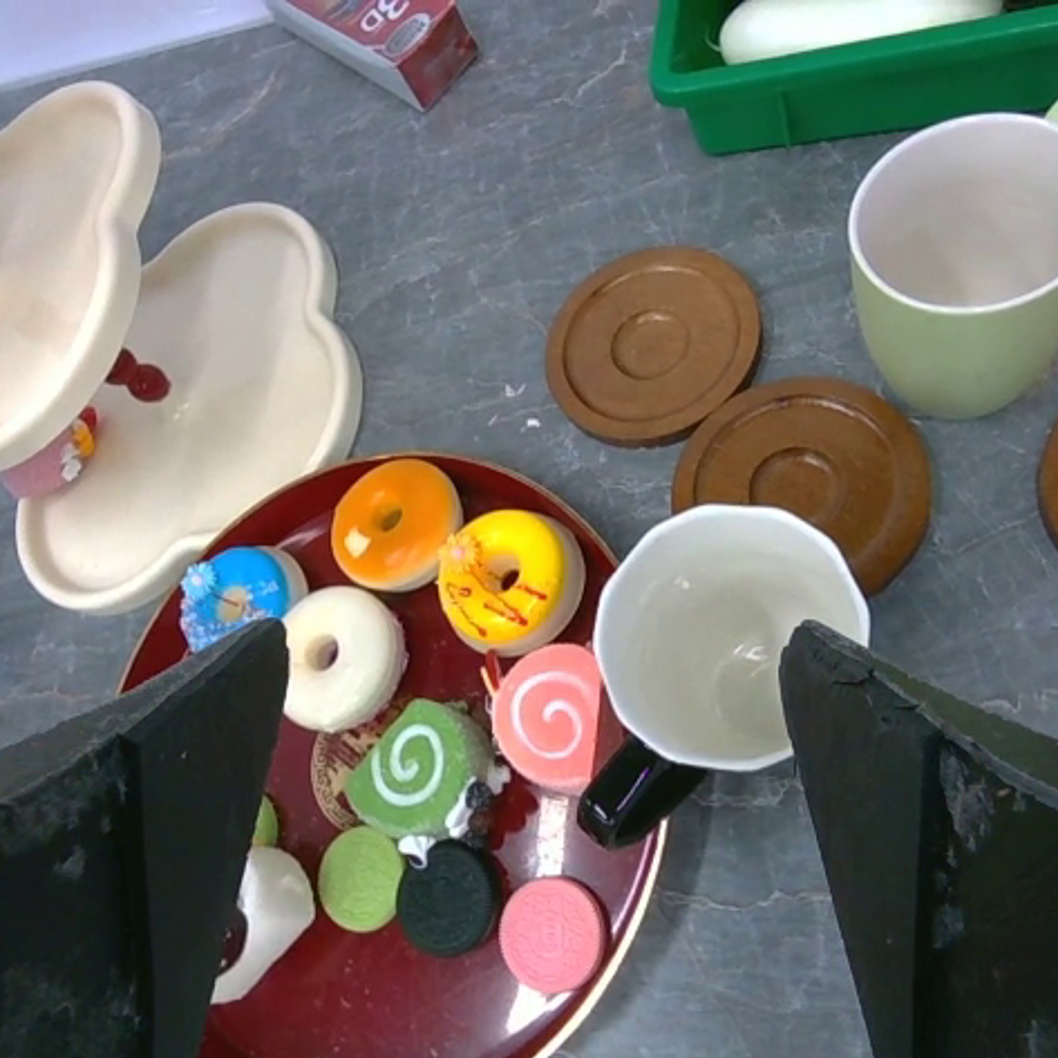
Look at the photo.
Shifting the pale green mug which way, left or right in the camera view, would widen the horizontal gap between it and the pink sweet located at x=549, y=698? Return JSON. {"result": "right"}
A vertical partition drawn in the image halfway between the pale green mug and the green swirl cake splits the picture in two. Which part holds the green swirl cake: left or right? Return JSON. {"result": "left"}
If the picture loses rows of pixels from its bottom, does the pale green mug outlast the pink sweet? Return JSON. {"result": "yes"}
